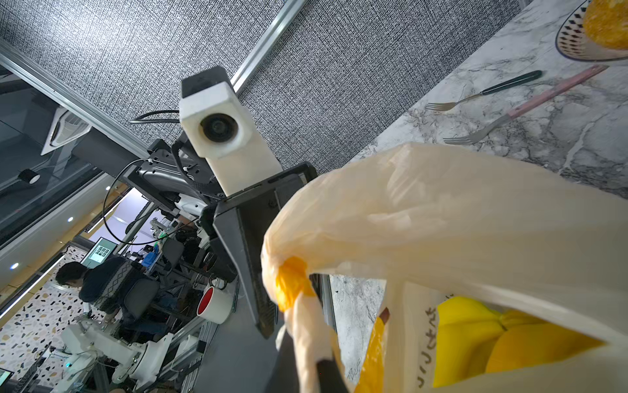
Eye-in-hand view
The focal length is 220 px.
Seen from the camera, the surface at (301,58) lies at a depth of 24.9 in.
Seen from the camera, the surface at (244,91) lies at a depth of 26.5 in.
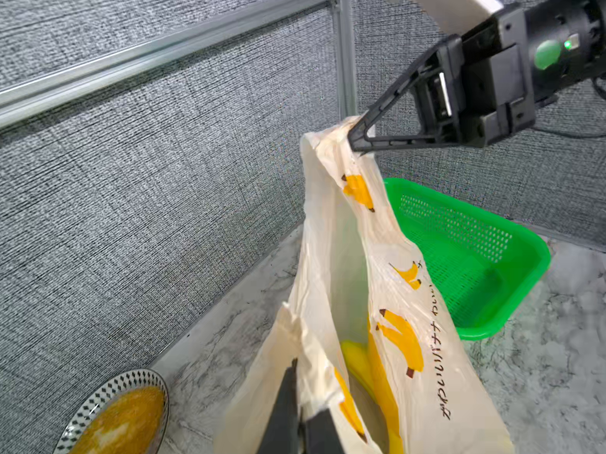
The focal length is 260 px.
Seen from the camera, the surface at (104,220) lies at a depth of 17.0 in.
Seen from the camera, the surface at (244,42) lies at a depth of 20.4 in.
